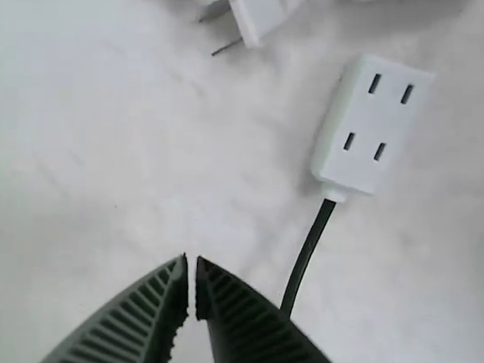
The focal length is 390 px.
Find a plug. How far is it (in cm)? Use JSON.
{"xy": [380, 94], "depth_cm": 15.3}
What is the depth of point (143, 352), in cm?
8.8
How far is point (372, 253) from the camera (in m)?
0.187
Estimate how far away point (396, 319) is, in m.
0.200
